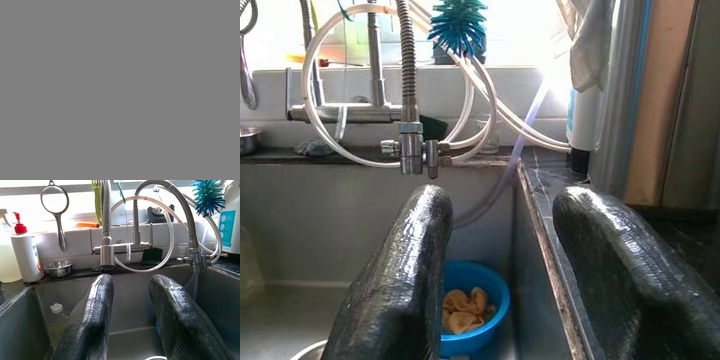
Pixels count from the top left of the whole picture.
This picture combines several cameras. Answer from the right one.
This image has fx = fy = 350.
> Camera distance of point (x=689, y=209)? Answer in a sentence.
That's 0.308 m.
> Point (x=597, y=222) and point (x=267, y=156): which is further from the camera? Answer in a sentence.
Point (x=267, y=156) is the more distant one.
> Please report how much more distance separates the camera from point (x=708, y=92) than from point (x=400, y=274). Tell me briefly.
Around 0.213 m deeper.
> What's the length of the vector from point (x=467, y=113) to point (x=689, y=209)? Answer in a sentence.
I'd say 0.315 m.
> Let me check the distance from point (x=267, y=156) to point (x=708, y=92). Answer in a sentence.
That's roughly 0.571 m.
